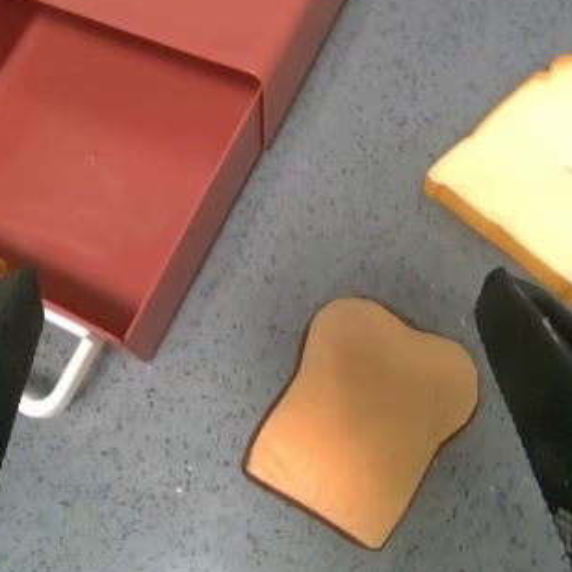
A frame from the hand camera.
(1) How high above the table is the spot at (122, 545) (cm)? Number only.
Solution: 0.0
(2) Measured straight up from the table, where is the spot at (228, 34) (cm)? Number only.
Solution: 7.6
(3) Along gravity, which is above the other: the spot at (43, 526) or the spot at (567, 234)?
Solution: spot at (567, 234)
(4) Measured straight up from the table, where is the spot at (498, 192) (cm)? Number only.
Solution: 2.1
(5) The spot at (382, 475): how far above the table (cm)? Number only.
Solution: 2.1
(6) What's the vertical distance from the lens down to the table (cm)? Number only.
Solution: 34.3
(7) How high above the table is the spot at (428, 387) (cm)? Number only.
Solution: 2.2
